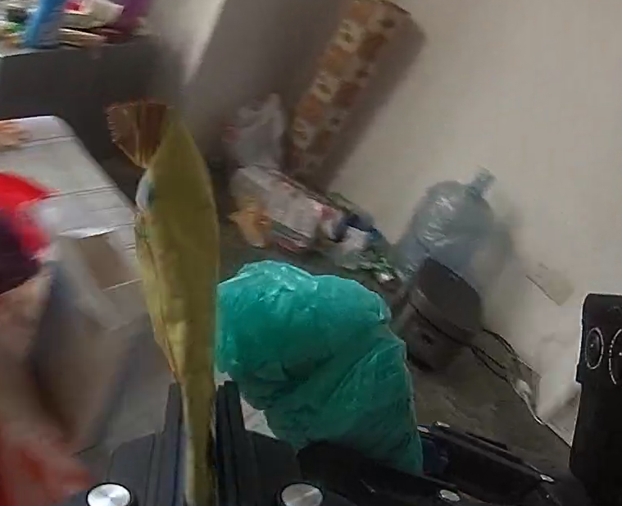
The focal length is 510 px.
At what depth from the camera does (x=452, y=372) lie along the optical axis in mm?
1489

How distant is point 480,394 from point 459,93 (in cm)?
98.9

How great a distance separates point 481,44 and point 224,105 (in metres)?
0.915

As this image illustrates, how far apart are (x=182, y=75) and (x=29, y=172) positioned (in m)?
1.055

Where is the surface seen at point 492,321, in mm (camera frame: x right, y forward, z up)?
(703, 1825, -247)

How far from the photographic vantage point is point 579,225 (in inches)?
62.06

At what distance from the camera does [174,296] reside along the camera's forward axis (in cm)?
8.9

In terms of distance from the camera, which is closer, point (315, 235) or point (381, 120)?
point (315, 235)

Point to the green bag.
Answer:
(318,353)

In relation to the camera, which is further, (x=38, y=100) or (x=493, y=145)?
(x=493, y=145)

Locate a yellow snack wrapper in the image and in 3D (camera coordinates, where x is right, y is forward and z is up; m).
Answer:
(183,254), at (-0.023, 0.090, 0.000)

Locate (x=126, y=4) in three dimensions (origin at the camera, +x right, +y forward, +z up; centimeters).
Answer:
(-46.8, 119.7, 69.3)

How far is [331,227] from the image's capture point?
1.619 metres

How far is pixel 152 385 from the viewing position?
1.241ft

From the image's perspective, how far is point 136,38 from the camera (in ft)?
4.224

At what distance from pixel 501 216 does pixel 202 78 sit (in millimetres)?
1111

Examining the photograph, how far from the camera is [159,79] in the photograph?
1.485 meters

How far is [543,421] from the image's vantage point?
1.541 meters
